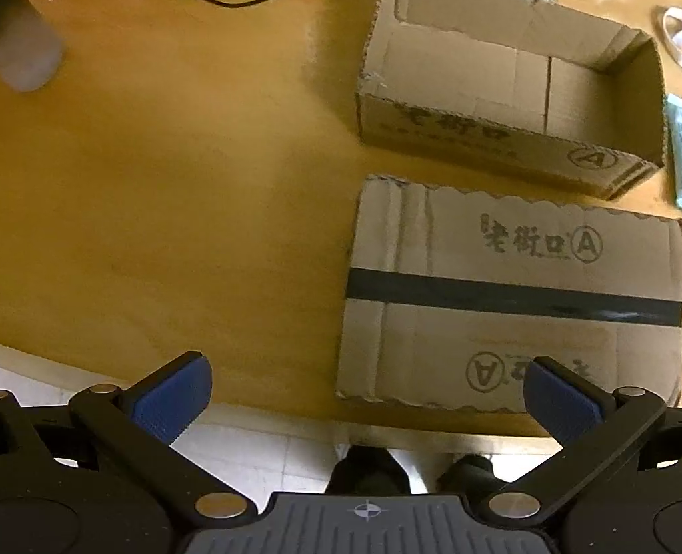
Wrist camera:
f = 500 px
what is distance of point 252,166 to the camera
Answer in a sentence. It's roughly 0.379 m from the lens.
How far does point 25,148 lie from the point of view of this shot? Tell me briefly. 0.391 m.
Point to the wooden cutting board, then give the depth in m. I can't see the wooden cutting board here.
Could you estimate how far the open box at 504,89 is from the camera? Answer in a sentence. The depth is 0.381 m.
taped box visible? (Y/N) Y
